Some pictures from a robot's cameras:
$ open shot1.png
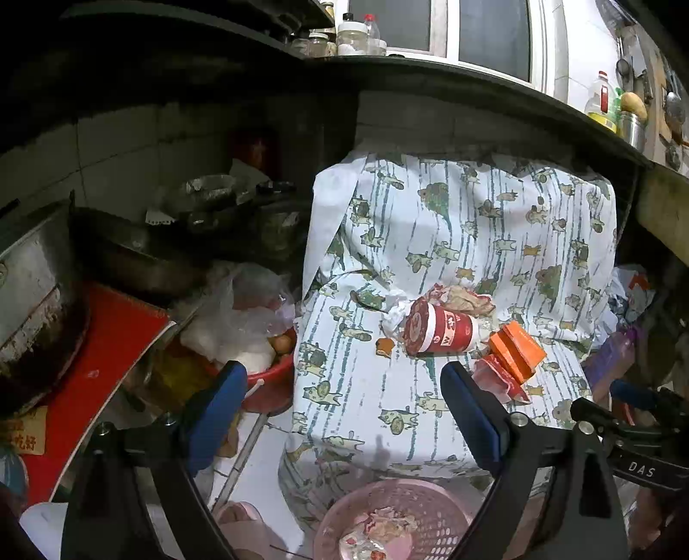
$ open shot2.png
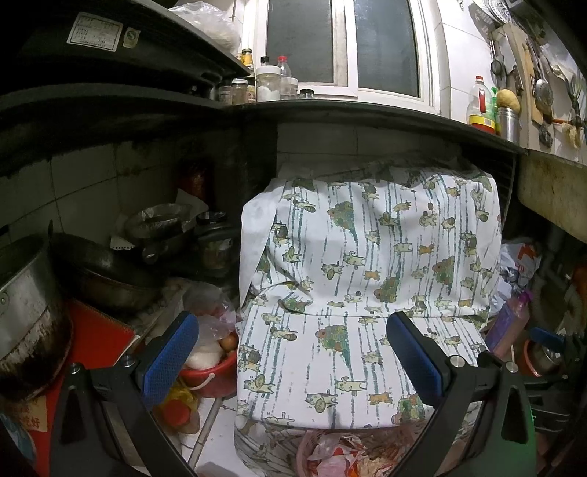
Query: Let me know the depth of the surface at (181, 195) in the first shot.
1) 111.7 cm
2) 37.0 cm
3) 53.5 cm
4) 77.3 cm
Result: 3) 53.5 cm
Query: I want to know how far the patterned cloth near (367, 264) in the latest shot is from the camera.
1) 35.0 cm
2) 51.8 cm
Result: 2) 51.8 cm
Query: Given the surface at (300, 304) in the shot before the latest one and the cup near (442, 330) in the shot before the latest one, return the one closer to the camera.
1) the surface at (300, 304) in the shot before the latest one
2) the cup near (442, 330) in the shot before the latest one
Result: 2) the cup near (442, 330) in the shot before the latest one
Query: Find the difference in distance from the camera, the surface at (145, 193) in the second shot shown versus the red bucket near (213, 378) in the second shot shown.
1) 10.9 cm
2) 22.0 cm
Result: 2) 22.0 cm
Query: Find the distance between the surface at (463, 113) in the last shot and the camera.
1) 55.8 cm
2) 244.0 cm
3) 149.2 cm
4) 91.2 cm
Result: 1) 55.8 cm
